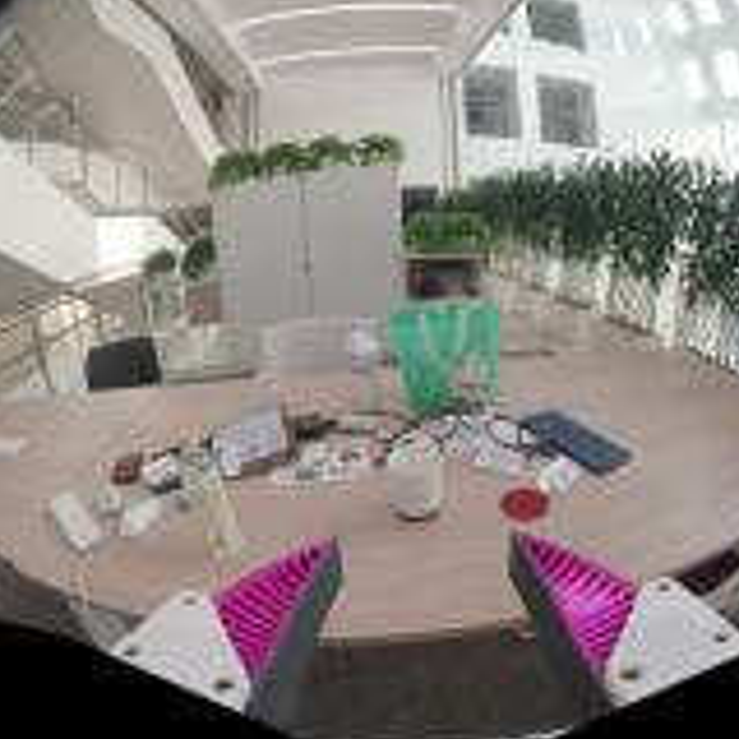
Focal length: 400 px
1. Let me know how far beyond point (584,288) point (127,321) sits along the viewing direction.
1.26m
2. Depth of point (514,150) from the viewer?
8.14m
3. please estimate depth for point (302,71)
7.61m
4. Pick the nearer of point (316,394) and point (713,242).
point (316,394)
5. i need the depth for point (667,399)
0.93m
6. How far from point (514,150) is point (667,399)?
9.30m
